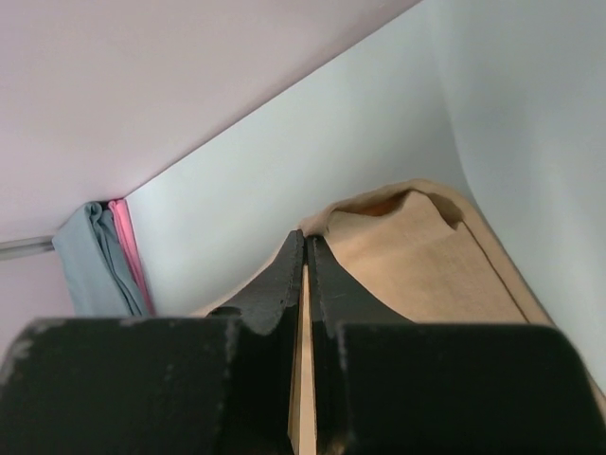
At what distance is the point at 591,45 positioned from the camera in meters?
0.184

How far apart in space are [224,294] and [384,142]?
0.257m

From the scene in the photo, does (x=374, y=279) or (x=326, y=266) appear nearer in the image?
(x=326, y=266)

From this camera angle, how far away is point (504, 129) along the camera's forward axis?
0.214 m

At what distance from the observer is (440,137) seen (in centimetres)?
23.9

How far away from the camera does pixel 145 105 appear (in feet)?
0.943

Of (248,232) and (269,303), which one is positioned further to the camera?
(248,232)

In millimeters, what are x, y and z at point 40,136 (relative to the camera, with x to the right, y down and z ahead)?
(-209, -72, 287)

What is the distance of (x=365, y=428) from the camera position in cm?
3.2

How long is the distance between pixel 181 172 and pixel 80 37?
0.264 m

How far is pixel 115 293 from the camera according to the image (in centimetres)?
48.5

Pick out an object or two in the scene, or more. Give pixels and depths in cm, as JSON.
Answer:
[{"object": "pink shirt", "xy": [130, 245], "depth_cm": 50.7}]

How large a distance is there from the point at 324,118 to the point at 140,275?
1.176 feet

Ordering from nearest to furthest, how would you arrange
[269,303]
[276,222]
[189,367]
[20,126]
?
1. [189,367]
2. [269,303]
3. [20,126]
4. [276,222]

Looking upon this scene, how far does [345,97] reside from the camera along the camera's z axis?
11.22 inches

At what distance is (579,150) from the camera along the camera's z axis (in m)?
0.191

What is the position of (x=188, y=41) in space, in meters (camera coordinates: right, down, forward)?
(-0.073, -0.116, 0.226)

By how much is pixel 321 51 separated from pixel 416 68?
0.072 meters
